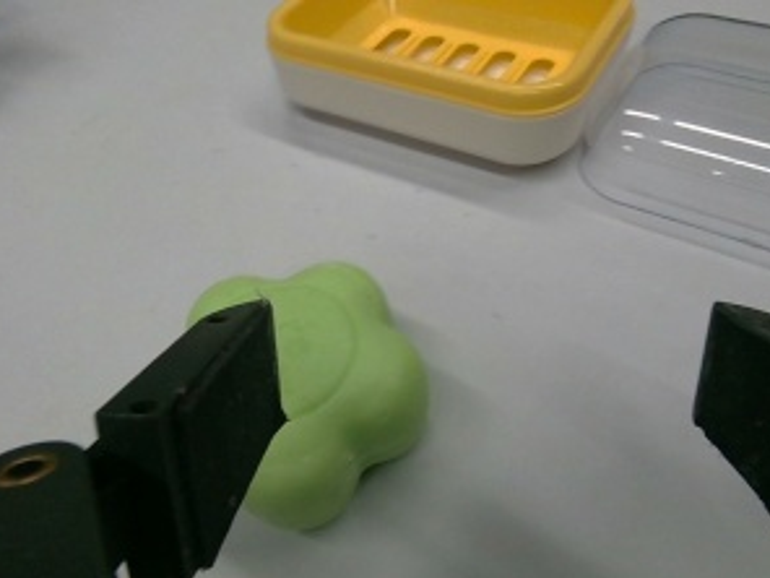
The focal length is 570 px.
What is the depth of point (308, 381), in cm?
12.2
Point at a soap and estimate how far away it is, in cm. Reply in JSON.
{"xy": [321, 384], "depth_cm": 12.2}
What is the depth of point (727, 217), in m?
0.19
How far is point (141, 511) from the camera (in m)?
0.06
